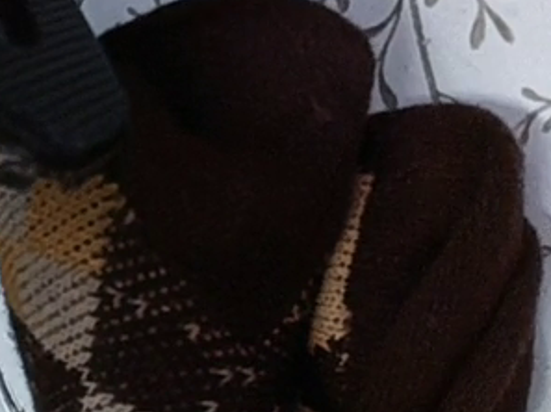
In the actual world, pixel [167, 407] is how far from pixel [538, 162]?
I'd say 6.3cm.
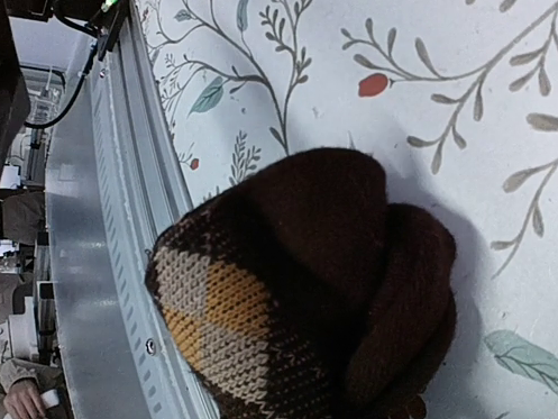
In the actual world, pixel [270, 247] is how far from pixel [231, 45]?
I'd say 12.0cm.
